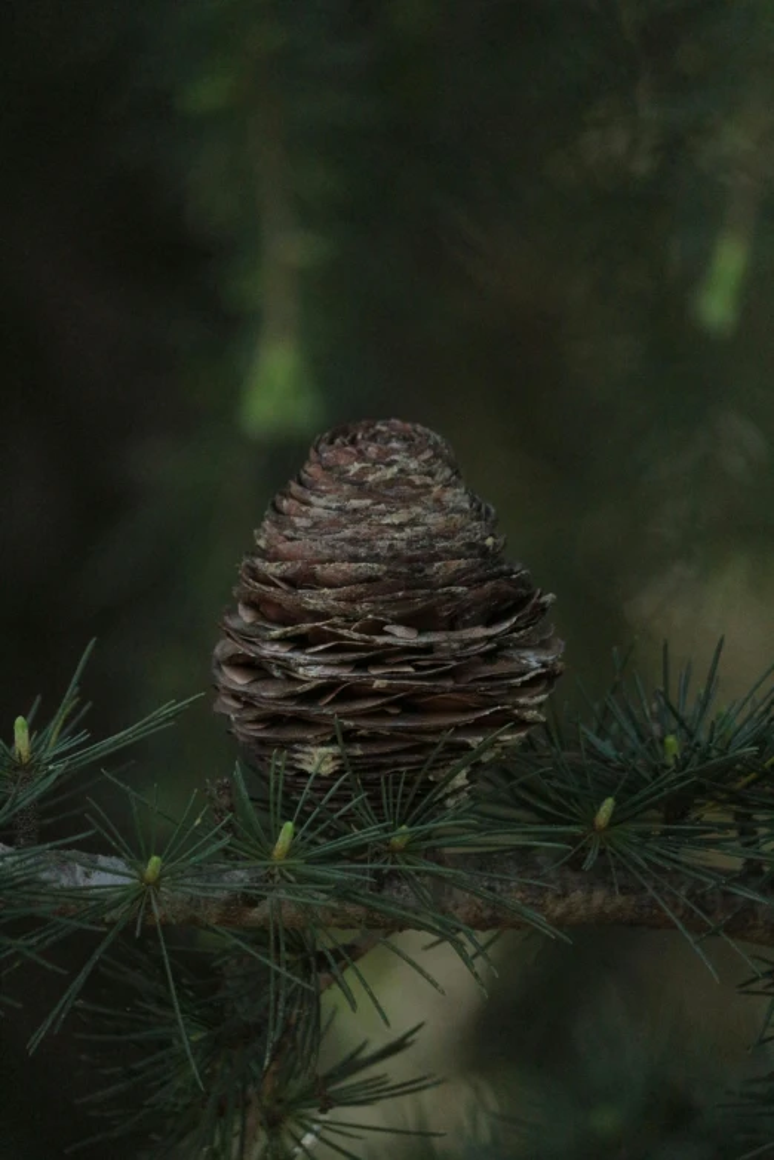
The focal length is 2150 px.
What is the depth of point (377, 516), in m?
0.424
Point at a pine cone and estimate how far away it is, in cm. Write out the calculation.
Pixel: (380, 618)
Edge pixels: (350, 793), (404, 422)
Size in pixels = √((404 − 350)² + (793 − 422)²) = 375 px
Real size ≈ 7.3 cm
Depth = focal length × real size / size in pixels = 2150 × 7.3 / 375 = 41.9 cm
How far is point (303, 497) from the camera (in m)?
0.430
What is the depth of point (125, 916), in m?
0.380
